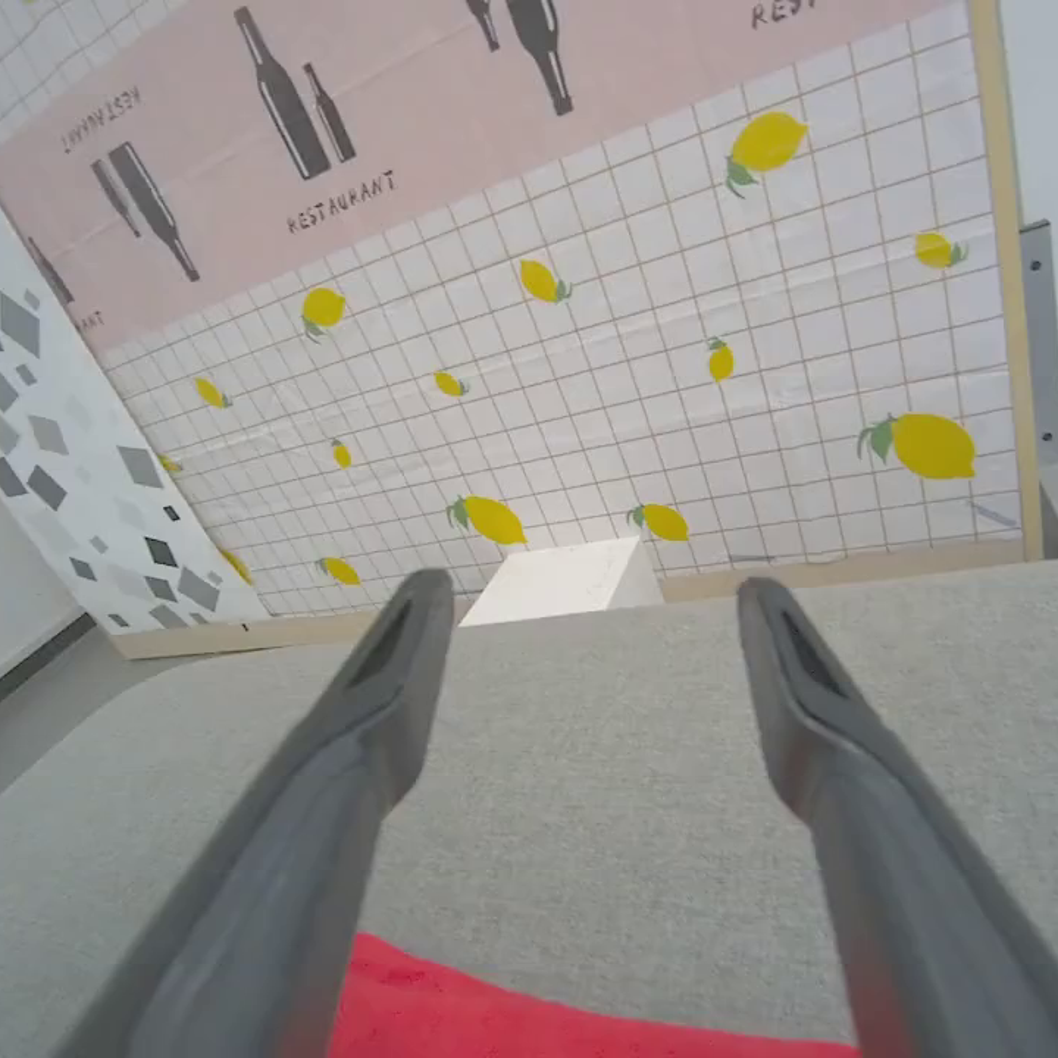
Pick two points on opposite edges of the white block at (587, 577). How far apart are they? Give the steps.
Actual size ≈ 23.6 cm
Opposite edges: (486, 589), (652, 570)
Size in the image = √((652 - 486)² + (589 - 570)²) = 167 px
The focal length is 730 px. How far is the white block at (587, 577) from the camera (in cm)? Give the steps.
Distance = focal length · actual size / size in the image = 730 · 23.6 / 167 = 103.2 cm
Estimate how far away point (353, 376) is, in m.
1.02
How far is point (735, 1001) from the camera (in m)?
0.23
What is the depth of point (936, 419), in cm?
78.8
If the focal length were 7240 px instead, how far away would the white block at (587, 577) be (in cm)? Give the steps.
Distance = focal length · actual size / size in the image = 7240 · 23.6 / 167 = 1023.1 cm
